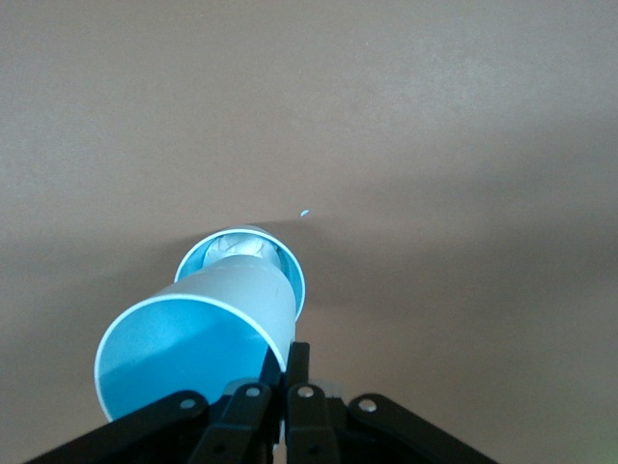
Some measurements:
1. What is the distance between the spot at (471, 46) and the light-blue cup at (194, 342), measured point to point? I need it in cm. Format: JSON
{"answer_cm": 28.8}
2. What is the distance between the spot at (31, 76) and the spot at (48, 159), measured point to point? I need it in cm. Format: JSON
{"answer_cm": 5.5}
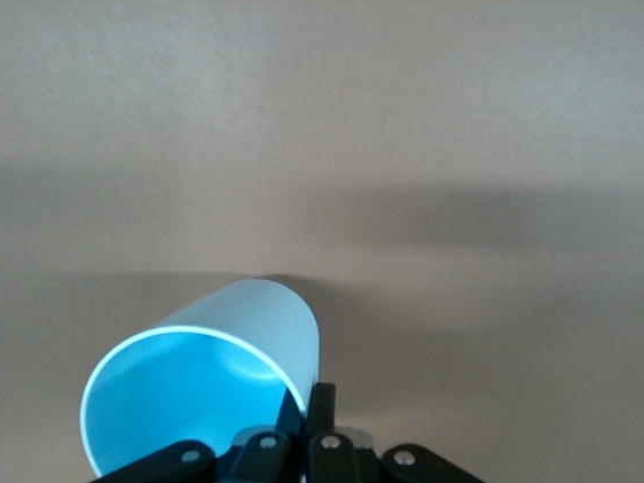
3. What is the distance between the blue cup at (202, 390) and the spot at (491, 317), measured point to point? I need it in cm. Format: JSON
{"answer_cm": 15.0}
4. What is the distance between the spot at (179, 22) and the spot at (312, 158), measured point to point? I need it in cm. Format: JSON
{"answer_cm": 8.2}
